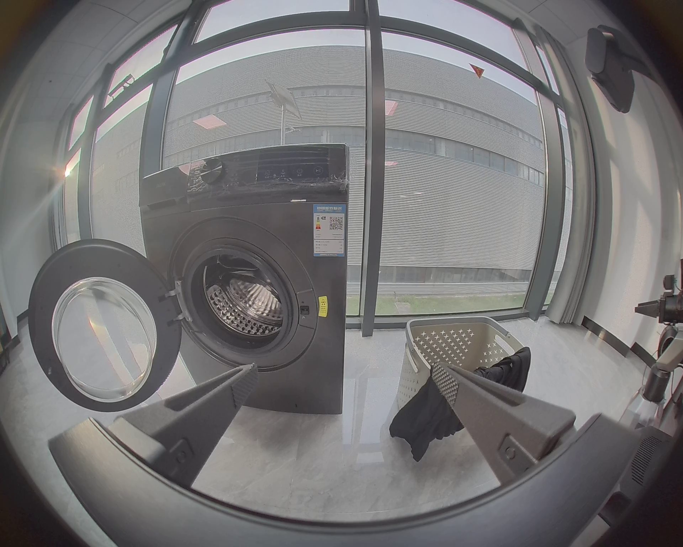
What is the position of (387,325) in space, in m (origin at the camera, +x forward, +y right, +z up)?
(1.141, 0.298, -0.330)

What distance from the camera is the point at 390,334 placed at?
109.5 centimetres

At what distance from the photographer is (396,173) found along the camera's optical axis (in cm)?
93.4

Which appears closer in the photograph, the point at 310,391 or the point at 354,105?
the point at 310,391

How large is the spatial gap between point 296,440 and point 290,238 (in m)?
0.649

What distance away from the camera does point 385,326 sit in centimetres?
114.2

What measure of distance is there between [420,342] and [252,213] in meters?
0.670

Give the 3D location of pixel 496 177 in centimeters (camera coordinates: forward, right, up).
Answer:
(90.9, 103.0, 63.9)

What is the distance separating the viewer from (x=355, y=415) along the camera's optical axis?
23.26 inches

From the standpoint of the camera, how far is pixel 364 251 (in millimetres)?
972

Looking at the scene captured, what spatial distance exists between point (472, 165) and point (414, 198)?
0.475m

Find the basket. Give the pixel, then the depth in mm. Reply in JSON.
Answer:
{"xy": [454, 341], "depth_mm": 628}

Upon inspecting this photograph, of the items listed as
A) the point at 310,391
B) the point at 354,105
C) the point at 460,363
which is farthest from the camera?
the point at 354,105

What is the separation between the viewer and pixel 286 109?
2.633 feet

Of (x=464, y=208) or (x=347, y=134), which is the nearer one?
(x=347, y=134)

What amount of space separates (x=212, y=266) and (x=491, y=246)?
1538 millimetres

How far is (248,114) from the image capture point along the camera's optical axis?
0.797m

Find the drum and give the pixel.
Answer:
[245, 302]

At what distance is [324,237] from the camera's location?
1.249 feet
